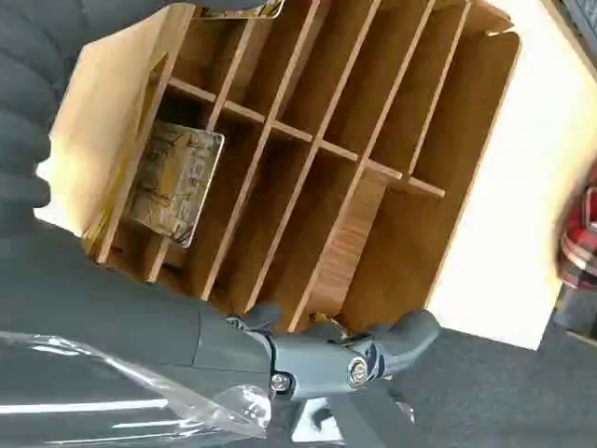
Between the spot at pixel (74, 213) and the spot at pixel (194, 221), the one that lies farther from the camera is the spot at pixel (74, 213).
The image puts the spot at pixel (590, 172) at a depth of 50 centimeters.
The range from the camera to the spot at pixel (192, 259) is 25 centimeters.
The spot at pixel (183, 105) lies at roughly 26 centimeters from the camera.
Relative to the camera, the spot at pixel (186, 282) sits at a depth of 25 centimeters.
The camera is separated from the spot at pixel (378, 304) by 26 centimeters.
